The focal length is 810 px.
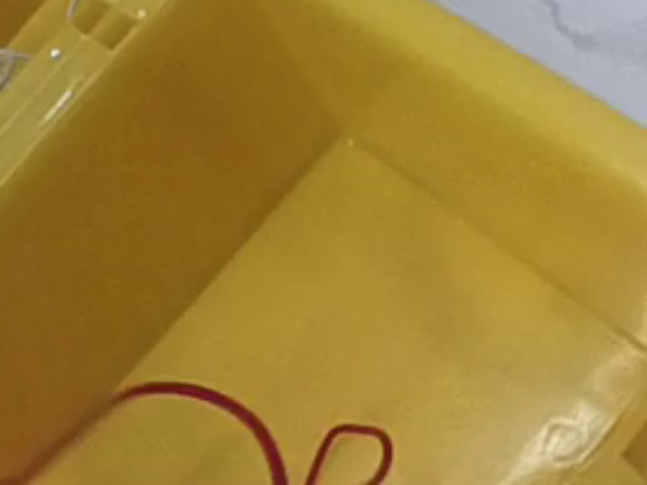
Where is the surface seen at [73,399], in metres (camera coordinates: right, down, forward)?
(-0.060, 0.039, 0.188)

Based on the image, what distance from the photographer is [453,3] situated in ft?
0.697

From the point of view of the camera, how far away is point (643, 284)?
0.433ft

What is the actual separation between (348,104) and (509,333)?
0.062 meters

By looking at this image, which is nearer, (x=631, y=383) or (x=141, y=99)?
(x=141, y=99)

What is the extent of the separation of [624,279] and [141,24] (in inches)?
3.80

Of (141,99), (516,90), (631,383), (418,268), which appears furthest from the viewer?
(418,268)

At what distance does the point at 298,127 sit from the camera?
0.623 ft

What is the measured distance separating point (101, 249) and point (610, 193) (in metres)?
0.102

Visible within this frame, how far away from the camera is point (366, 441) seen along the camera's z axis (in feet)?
0.591

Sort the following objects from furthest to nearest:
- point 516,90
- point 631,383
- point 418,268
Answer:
point 418,268
point 631,383
point 516,90

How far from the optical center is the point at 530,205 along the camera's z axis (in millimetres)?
141

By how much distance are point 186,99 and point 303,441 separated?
0.083 meters

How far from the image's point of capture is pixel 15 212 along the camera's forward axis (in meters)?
0.139

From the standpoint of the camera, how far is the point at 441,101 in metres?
0.129

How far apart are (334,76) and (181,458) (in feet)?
0.319

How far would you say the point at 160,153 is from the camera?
15.9cm

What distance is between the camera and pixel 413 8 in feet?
0.401

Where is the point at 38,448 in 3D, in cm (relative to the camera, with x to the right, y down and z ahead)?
(-7.0, 5.3, 19.1)

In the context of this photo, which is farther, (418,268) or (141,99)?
(418,268)

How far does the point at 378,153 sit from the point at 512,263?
0.042 metres

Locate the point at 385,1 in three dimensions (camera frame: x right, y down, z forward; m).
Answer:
(0.010, -0.038, 0.124)
